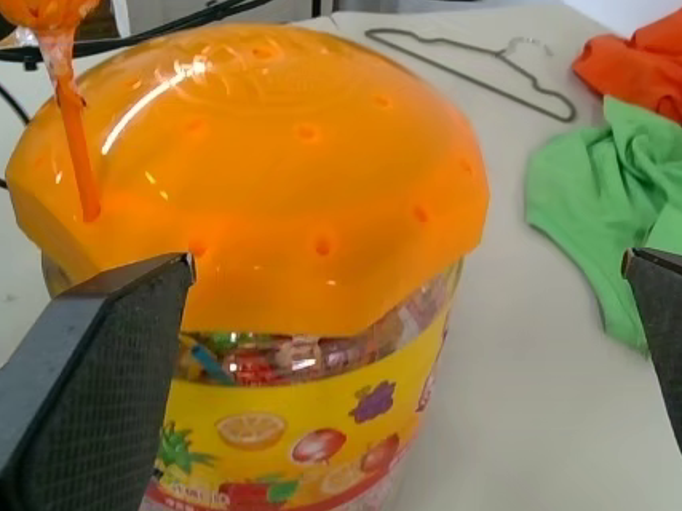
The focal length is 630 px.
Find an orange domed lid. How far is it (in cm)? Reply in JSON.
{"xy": [273, 150], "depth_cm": 16.5}
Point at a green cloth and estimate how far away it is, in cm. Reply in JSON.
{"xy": [622, 186], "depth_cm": 54.5}
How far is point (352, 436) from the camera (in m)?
0.207
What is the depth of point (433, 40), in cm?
77.7
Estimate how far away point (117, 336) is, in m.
0.074
